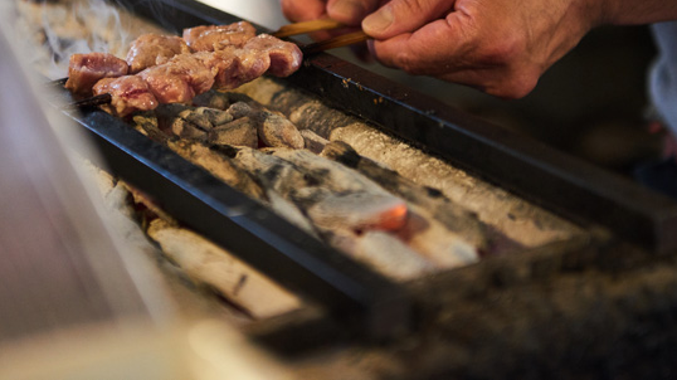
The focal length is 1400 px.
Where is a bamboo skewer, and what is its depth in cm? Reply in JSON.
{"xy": [307, 28], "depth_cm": 78.1}
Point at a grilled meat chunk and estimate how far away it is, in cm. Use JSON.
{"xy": [218, 35], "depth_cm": 76.6}
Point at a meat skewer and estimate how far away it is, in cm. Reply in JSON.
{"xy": [179, 67], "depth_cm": 72.4}
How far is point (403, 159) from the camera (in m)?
0.660
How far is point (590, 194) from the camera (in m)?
0.578
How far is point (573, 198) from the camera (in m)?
0.586
